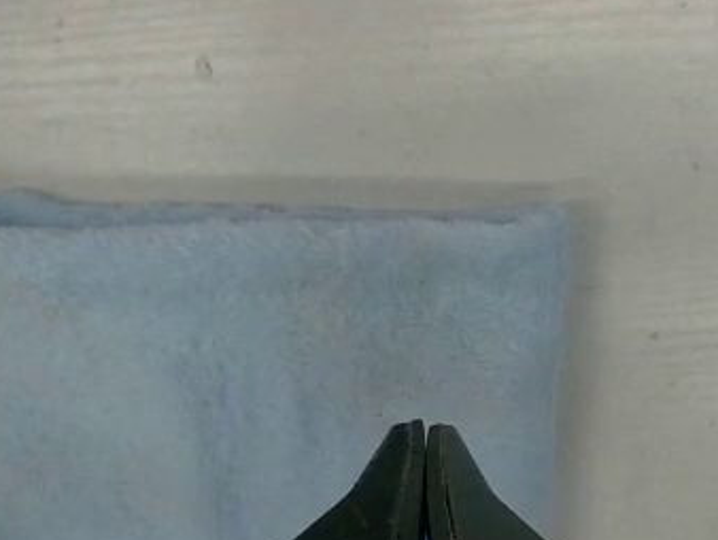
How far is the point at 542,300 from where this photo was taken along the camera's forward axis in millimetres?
207

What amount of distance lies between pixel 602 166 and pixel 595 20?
0.033m

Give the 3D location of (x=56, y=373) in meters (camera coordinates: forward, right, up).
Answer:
(0.238, -0.084, -0.029)

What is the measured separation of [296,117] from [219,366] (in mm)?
69

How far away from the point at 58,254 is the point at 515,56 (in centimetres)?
12.8

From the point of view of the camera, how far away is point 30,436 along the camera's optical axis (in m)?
0.244

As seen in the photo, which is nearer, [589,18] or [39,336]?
[589,18]

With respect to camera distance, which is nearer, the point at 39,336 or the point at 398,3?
the point at 398,3

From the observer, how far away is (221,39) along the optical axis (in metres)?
0.213

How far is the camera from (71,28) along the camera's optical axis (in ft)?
0.722

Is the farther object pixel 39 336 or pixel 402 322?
pixel 39 336

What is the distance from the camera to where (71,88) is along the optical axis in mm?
223

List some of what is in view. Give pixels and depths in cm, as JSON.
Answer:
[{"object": "towel", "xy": [143, 375], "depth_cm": 23.3}]

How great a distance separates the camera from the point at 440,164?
0.208 m

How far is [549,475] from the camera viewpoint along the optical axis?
217 millimetres

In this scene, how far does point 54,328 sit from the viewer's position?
234 millimetres

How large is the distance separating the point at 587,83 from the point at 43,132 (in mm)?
139

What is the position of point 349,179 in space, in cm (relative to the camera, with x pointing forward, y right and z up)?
(21.3, -0.2, 2.2)
